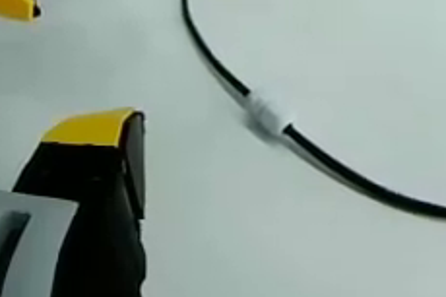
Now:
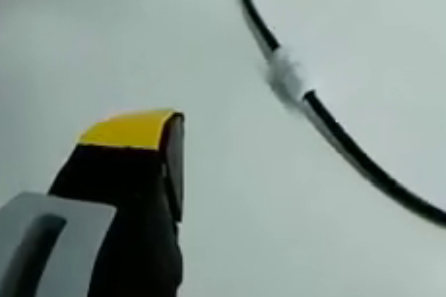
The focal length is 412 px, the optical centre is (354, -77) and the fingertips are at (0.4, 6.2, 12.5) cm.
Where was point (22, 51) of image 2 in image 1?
out of view
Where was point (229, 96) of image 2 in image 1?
[211, 141]
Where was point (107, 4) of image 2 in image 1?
[76, 76]
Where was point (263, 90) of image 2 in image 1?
[242, 132]
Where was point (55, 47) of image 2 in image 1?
[33, 122]
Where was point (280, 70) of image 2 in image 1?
[255, 112]
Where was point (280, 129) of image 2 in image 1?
[265, 162]
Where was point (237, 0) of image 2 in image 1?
[200, 57]
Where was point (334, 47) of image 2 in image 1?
[299, 85]
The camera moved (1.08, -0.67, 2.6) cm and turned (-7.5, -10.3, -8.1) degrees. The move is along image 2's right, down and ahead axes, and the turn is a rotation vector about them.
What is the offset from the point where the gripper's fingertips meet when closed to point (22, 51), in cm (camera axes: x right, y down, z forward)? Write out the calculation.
Same point in image 1: out of view, so can't triangulate
Depth by eye ≈ 19.0 cm
Right of the camera ≈ -21.2 cm
Down from the camera ≈ 8.2 cm
Offset = (right, down, depth) - fingertips = (-21.2, 8.2, 19.0) - (0.4, 6.2, 12.5) = (-21.6, 2.0, 6.5) cm
Between the fingers? no
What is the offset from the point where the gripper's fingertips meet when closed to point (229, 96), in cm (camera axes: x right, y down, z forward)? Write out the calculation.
Same point in image 1: (211, 141)
Lens distortion: too large to triangulate
Depth by eye ≈ 20.9 cm
Right of the camera ≈ -7.0 cm
Down from the camera ≈ 9.7 cm
Offset = (right, down, depth) - fingertips = (-7.0, 9.7, 20.9) - (0.4, 6.2, 12.5) = (-7.4, 3.5, 8.4) cm
Between the fingers? no
